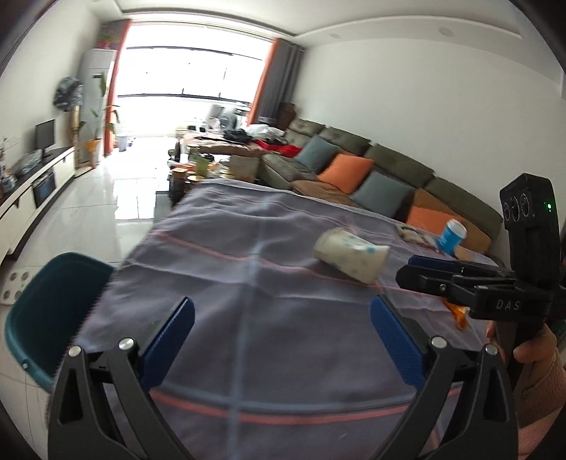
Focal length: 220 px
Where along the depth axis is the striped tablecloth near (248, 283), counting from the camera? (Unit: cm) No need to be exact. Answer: 20 centimetres
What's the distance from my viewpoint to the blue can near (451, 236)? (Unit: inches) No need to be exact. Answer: 16 inches
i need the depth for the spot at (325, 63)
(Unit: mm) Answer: 2524 millimetres
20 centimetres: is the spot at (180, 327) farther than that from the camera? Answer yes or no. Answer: no
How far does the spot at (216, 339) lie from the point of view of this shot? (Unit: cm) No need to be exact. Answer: 14 centimetres
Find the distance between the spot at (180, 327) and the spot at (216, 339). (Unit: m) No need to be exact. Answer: 0.06 metres
